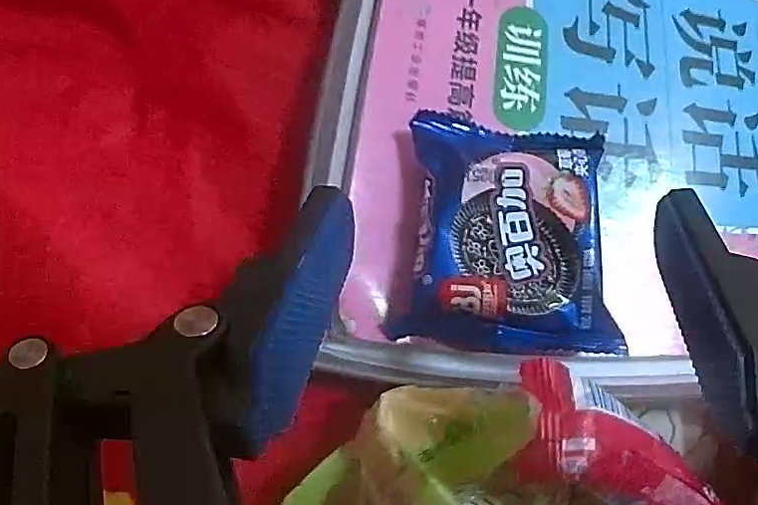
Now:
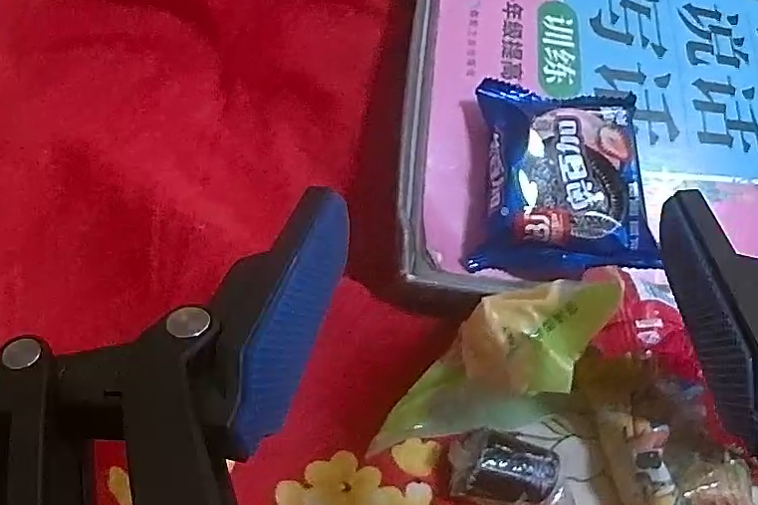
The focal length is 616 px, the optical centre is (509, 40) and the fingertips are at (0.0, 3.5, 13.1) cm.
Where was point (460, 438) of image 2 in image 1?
out of view
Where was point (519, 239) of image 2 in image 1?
[446, 311]
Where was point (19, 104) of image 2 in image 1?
out of view
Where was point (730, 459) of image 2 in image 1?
out of view
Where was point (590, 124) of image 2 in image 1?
[541, 173]
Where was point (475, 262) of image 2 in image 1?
[397, 330]
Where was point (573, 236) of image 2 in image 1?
[509, 312]
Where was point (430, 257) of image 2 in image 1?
[342, 323]
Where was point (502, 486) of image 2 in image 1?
out of view
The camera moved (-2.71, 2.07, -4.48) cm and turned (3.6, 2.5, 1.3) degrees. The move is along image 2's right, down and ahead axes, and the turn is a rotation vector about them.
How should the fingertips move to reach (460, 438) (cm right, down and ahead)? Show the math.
Match in image 1: out of view, so can't triangulate
Depth ≈ 17.5 cm
Right of the camera ≈ -1.6 cm
Down from the camera ≈ 13.4 cm
Offset = (right, down, depth) − fingertips = (-1.6, 13.4, 17.5) − (0.0, 3.5, 13.1) = (-1.6, 9.9, 4.4) cm
Is that point where the fingertips would close? no
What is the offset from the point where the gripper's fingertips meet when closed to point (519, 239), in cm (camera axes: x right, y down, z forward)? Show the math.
Match in image 1: (446, 311)
Lens distortion: too large to triangulate
Depth ≈ 20.6 cm
Right of the camera ≈ 0.3 cm
Down from the camera ≈ 6.9 cm
Offset = (right, down, depth) − fingertips = (0.3, 6.9, 20.6) − (0.0, 3.5, 13.1) = (0.3, 3.4, 7.5) cm
Is that point where the fingertips would close? no
